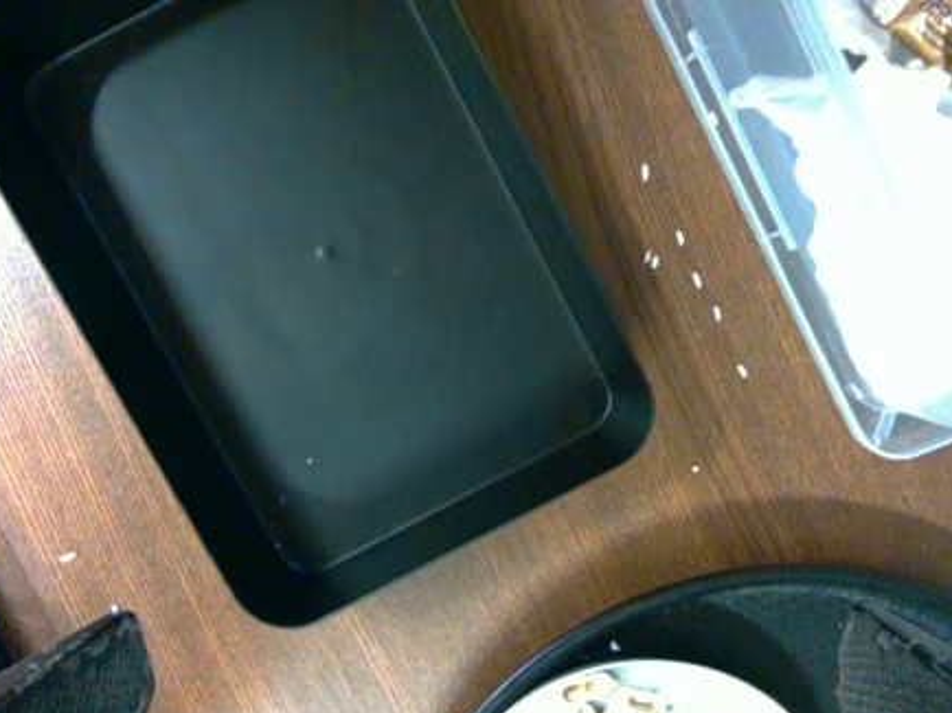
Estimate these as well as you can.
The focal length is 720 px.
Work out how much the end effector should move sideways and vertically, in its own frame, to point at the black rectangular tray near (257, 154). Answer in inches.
Left: 4.1 inches and up: 1.2 inches.

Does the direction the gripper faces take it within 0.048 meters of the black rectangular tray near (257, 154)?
No.

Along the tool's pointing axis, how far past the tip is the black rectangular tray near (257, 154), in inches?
9.9 inches.

